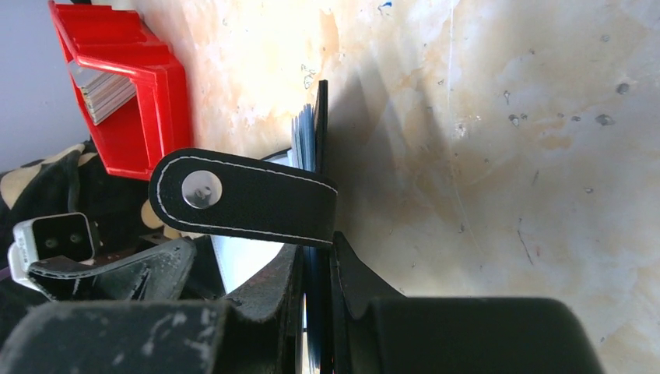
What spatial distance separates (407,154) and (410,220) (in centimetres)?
2.8

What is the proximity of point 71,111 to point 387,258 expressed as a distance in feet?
2.512

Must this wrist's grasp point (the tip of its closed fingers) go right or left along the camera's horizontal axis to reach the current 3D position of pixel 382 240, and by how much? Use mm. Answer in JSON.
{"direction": "right", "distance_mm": 29}

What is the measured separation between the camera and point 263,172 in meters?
0.092

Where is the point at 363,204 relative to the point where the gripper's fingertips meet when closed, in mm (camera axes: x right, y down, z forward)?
(20, -13, 13)

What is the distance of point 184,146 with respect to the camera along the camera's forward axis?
34.6cm

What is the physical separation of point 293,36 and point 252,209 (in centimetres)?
11.3

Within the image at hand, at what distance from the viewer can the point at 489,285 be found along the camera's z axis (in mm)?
120

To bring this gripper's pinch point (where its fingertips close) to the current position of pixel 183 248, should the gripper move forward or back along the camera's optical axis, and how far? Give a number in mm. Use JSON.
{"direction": "forward", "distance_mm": 51}

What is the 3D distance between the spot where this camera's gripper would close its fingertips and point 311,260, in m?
0.030

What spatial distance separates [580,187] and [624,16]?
4.1 cm

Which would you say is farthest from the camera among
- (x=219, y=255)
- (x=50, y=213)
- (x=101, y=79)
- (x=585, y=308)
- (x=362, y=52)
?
(x=50, y=213)

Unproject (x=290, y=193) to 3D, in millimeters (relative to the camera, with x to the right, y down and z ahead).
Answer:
(-11, 1, 96)

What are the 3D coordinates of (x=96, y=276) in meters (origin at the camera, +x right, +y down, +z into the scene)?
(-0.153, 0.057, 0.218)

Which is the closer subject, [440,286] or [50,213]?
[440,286]

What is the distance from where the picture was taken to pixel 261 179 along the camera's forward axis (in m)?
0.092

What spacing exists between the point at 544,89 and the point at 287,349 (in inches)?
3.62

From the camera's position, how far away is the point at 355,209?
168 millimetres

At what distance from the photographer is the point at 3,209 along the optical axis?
0.430 m

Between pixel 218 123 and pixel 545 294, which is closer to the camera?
pixel 545 294

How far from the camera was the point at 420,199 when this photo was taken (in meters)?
0.134

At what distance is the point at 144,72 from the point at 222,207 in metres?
0.242

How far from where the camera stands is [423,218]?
13.6 centimetres

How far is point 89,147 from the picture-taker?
20.71 inches

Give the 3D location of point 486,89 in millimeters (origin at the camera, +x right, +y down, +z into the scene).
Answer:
(47, -30, 101)

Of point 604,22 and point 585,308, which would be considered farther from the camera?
point 585,308

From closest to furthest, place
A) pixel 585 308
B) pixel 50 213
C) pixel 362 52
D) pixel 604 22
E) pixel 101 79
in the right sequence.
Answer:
pixel 604 22
pixel 585 308
pixel 362 52
pixel 101 79
pixel 50 213
